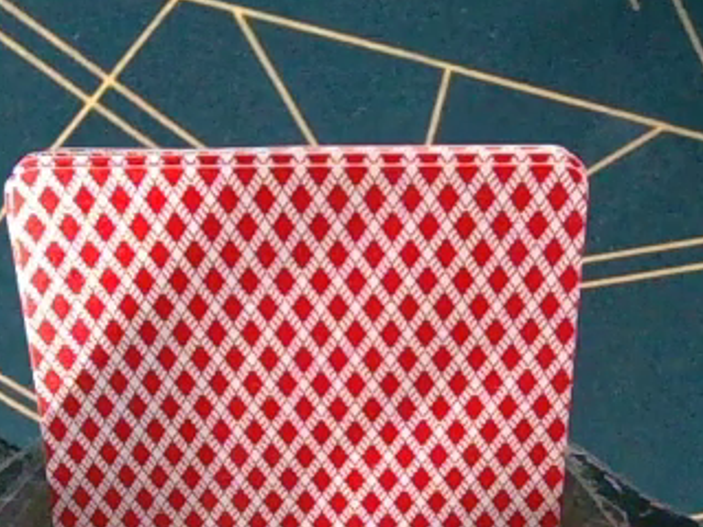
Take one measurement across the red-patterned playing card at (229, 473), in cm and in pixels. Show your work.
True size ≈ 6.2 cm
Edges: (49, 473), (561, 473)
Apparent size = 561 - 49 = 512 px
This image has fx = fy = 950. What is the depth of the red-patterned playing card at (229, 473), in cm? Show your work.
Distance from the camera = focal length × true size / apparent size = 950 × 6.2 / 512 = 11.5 cm
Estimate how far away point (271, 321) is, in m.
0.108
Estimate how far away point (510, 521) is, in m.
0.116
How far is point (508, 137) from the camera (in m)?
0.254
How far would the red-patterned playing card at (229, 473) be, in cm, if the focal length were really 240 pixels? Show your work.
Distance from the camera = focal length × true size / apparent size = 240 × 6.2 / 512 = 2.9 cm
